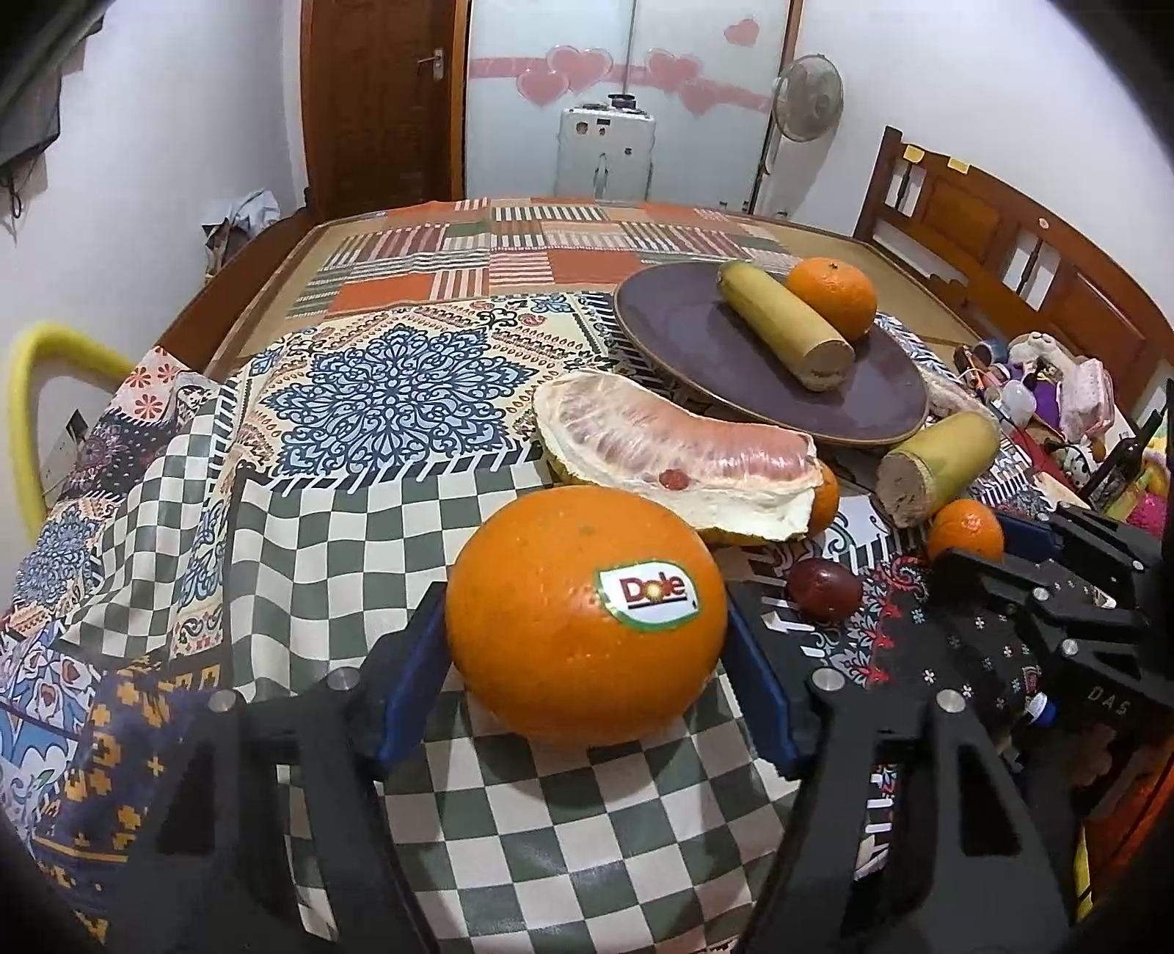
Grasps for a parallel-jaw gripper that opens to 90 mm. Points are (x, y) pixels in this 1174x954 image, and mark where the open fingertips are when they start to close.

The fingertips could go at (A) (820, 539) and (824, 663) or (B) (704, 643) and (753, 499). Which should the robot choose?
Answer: A

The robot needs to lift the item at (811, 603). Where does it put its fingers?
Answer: [[814, 648], [822, 552]]

